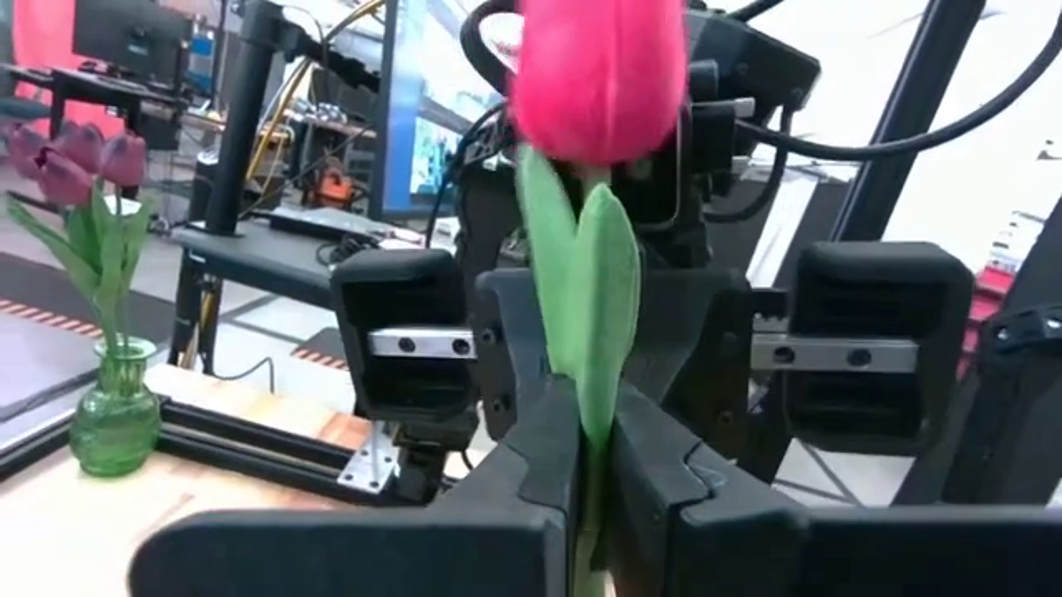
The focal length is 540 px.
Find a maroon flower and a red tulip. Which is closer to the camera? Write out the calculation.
Maroon flower: pixel (78, 141), depth ≈ 44.6 cm
Red tulip: pixel (599, 83), depth ≈ 9.8 cm
Comparison: 9.8 < 44.6
Closer: red tulip
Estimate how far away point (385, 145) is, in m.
0.82
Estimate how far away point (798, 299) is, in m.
0.17
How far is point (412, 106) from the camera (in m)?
0.88
